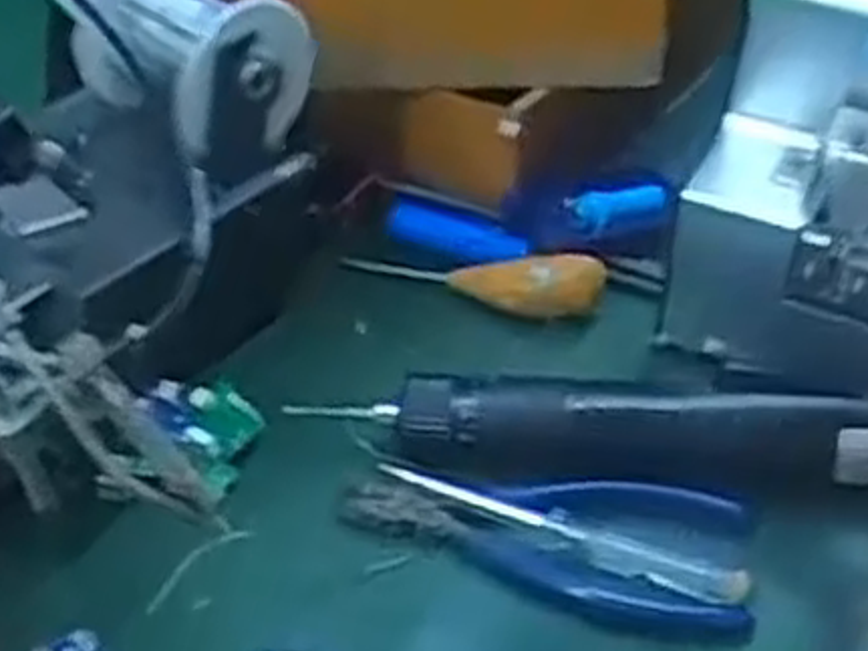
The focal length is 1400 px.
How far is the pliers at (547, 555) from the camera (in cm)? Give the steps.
Edge pixels: (342, 518), (746, 576)
Physical size parallel to the image plane ≈ 15.0 cm
Size in the image = √((746 - 342)² + (576 - 518)²) = 408 px
Depth = focal length · physical size / size in the image = 1400 · 15.0 / 408 = 51.5 cm
